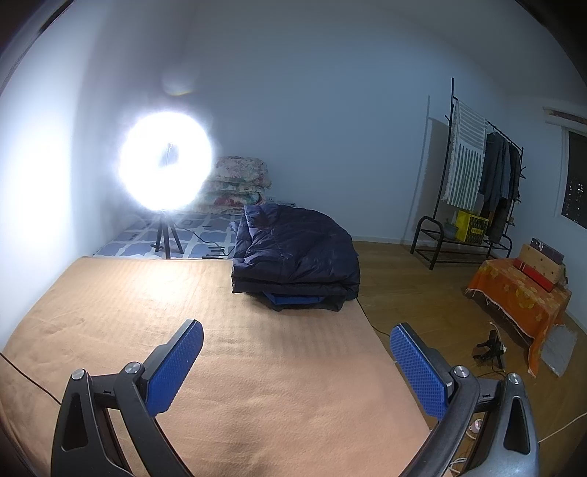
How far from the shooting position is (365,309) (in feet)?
3.485

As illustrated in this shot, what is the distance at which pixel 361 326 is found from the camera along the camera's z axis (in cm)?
50.9

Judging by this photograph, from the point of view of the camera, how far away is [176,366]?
0.258 feet

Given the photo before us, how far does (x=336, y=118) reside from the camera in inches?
60.83

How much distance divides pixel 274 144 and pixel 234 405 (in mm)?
1654

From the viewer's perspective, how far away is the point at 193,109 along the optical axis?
1319 millimetres

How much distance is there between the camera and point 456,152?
141.2cm

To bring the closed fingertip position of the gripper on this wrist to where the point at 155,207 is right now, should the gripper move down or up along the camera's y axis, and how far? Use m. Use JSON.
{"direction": "up", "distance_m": 0.186}

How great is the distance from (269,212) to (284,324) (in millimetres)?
311

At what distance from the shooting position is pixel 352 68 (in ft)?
4.451

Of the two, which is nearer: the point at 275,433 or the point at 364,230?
the point at 275,433

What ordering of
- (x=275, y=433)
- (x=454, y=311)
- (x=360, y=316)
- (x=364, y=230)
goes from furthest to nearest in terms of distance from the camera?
(x=364, y=230), (x=454, y=311), (x=360, y=316), (x=275, y=433)

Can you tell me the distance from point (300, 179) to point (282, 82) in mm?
808

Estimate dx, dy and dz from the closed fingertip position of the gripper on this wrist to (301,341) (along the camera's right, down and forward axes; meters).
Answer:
(0.010, 0.151, 0.321)

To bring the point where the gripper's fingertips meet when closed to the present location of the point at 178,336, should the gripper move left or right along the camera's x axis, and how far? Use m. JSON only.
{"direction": "left", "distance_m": 0.055}

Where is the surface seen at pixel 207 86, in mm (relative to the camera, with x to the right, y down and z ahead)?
(-656, -1235, 1258)

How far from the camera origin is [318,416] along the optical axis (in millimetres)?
295

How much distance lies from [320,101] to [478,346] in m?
1.914

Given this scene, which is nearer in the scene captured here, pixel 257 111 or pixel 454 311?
pixel 454 311

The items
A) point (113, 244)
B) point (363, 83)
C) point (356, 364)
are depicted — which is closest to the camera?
point (356, 364)

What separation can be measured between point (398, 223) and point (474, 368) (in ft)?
5.178

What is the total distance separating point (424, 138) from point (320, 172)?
1122mm

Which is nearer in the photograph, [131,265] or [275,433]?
[275,433]

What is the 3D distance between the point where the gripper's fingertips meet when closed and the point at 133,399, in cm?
9.9

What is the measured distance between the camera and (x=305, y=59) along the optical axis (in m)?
1.286

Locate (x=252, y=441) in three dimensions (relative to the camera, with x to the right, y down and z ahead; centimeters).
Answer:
(-6.4, 28.1, 24.4)

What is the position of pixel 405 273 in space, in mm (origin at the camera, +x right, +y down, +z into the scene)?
(781, 157, 1479)
